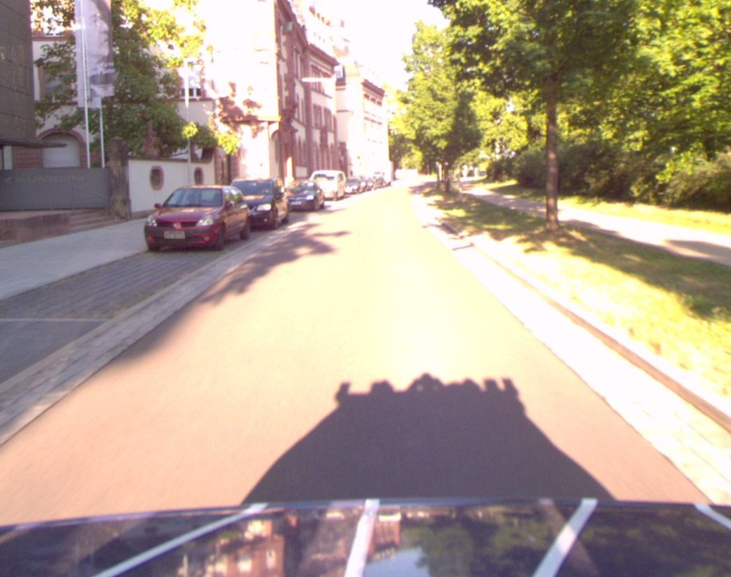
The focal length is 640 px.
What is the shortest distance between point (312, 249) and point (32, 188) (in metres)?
14.4

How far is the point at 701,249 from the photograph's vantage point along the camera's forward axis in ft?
36.8

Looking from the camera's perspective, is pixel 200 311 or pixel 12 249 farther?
pixel 12 249

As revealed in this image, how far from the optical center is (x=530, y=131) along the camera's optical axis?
167ft

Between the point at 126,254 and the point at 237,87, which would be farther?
the point at 237,87

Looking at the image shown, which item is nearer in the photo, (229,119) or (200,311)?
(200,311)

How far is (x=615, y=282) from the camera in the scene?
8.79 metres

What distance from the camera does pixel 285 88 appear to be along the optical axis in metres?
48.6

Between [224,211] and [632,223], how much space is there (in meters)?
10.1

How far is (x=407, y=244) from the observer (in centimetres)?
1456

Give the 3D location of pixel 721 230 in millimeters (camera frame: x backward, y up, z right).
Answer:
(-13684, 1268, 7666)

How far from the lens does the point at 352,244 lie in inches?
576

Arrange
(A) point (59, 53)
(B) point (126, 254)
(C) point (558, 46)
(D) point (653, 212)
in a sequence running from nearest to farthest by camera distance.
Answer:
1. (C) point (558, 46)
2. (B) point (126, 254)
3. (D) point (653, 212)
4. (A) point (59, 53)

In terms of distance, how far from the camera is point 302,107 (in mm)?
60573

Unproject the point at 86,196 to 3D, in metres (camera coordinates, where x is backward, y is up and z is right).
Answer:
(-23.35, 3.42, -10.22)

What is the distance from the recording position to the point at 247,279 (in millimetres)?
10493

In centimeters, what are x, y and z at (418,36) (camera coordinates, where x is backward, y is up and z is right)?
(-3290, 1358, 291)

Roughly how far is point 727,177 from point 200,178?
24588 mm

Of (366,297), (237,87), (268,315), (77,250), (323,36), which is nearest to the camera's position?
(268,315)

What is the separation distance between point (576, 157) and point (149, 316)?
22.2m

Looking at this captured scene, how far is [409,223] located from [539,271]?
34.4 feet

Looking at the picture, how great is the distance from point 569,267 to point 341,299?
3.94 meters

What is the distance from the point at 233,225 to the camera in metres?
14.7
